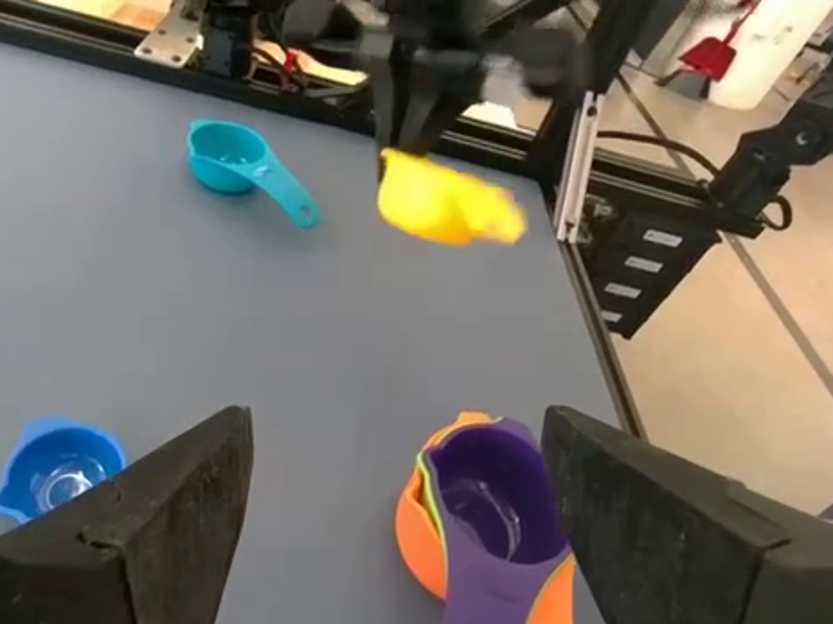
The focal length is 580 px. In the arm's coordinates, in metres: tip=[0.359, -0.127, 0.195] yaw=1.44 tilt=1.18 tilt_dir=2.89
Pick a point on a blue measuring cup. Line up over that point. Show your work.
Blue measuring cup: pixel (236, 164)
Going straight down, the gripper lands: below the image
Error right in the image ≈ -0.058 m
Error up in the image ≈ 0.357 m
Image right, in the arm's axes = (cos(yaw), sin(yaw)) = (cos(1.44), sin(1.44)) = (0.130, 0.991)
Image up, in the arm's axes = (-sin(yaw), cos(yaw)) = (-0.991, 0.130)
Move = error right × image right + error up × image up = -0.058 × (0.130, 0.991) + 0.357 × (-0.991, 0.130) = (-0.361, -0.011) m
Target = tip + move = (0.359, -0.127) + (-0.361, -0.011) = (-0.002, -0.138) m
Length of the move = √((-0.361)² + (-0.011)²) = 0.361 m
Lined up already (within 0.02 m)? 0.361 ≥ 0.02, so no
